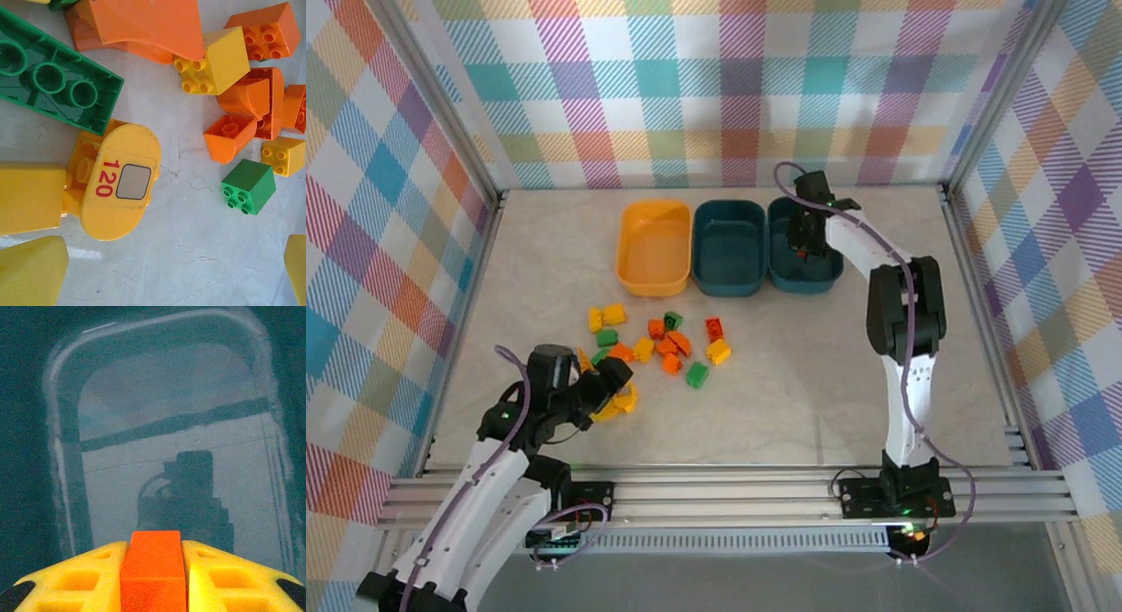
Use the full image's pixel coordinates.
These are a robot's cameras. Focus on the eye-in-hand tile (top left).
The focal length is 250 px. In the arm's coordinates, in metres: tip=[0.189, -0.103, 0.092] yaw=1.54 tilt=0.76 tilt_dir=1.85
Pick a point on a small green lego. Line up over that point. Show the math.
Small green lego: pixel (249, 185)
Spot straight below the gripper: (112, 206)
Offset right in the image: about 0.133 m
Offset up in the image: about -0.024 m, after correcting for the viewing angle (in raw pixels, the point is above the landing spot)
Image right, in the arm's axes = (cos(yaw), sin(yaw)) = (cos(1.54), sin(1.54)) = (0.031, 1.000)
Image up, in the arm's axes = (-sin(yaw), cos(yaw)) = (-1.000, 0.031)
Move = offset right * image right + offset up * image up = 0.133 * (0.031, 1.000) + (-0.024) * (-1.000, 0.031) = (0.028, 0.132) m
New position = tip + move = (0.189, -0.103) + (0.028, 0.132) = (0.217, 0.029) m
Distance to move = sqrt(0.028^2 + 0.132^2) = 0.135 m
Lined up before moving (within 0.02 m)? 0.135 >= 0.02, so no
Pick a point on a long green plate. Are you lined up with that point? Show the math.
Long green plate: pixel (37, 71)
Spot straight below the gripper: (112, 206)
Offset right in the image: about -0.023 m
Offset up in the image: about 0.065 m
Image right, in the arm's axes = (cos(yaw), sin(yaw)) = (cos(1.54), sin(1.54)) = (0.031, 1.000)
Image up, in the arm's axes = (-sin(yaw), cos(yaw)) = (-1.000, 0.031)
Move = offset right * image right + offset up * image up = -0.023 * (0.031, 1.000) + 0.065 * (-1.000, 0.031) = (-0.066, -0.021) m
New position = tip + move = (0.189, -0.103) + (-0.066, -0.021) = (0.123, -0.124) m
Distance to move = sqrt((-0.066)^2 + (-0.021)^2) = 0.069 m
Lined up (within 0.02 m)? 0.069 >= 0.02, so no
